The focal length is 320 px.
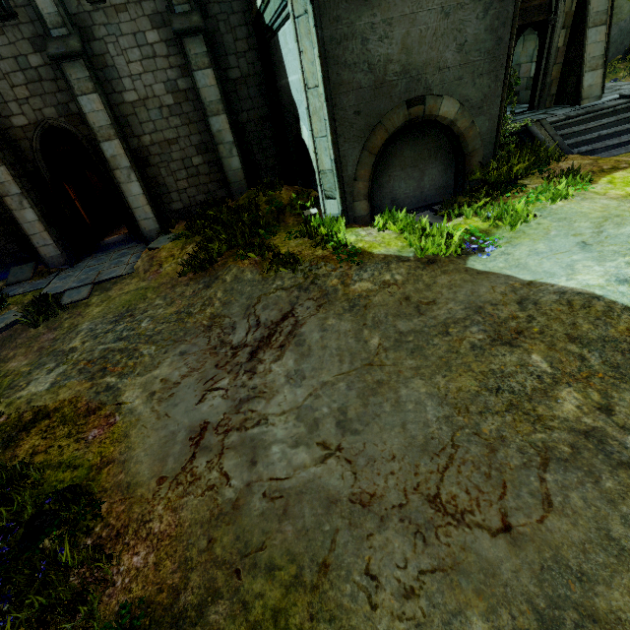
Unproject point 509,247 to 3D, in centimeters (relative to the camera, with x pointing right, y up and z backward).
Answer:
(381, 132, -617)

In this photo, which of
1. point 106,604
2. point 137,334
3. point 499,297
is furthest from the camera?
point 137,334

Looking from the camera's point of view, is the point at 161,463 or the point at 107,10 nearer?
the point at 161,463

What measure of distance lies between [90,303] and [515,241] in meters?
10.2

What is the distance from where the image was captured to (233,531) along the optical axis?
10.2 feet

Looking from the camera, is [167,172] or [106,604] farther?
[167,172]

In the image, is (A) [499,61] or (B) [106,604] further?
(A) [499,61]

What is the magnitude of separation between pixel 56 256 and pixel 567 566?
13.6m

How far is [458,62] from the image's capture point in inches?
270

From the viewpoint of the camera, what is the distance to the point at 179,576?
2.88m

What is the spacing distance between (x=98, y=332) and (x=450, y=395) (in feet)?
23.3

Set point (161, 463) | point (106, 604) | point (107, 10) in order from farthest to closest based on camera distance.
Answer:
point (107, 10), point (161, 463), point (106, 604)

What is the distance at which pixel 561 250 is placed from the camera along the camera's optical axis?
5605 millimetres

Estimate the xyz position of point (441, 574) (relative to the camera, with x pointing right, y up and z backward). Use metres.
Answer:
(1.03, -2.12, -2.57)

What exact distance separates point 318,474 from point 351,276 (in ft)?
12.6

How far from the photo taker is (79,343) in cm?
666

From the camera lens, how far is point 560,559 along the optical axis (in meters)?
2.51

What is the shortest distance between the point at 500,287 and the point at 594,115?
29.4 ft

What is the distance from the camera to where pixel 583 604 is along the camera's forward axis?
2307mm

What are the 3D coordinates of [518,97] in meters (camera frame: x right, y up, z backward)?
(8.16, 8.72, -12.65)

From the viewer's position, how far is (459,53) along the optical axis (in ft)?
22.2

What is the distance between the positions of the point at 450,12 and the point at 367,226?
4.43 m

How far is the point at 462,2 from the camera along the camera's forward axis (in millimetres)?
6309
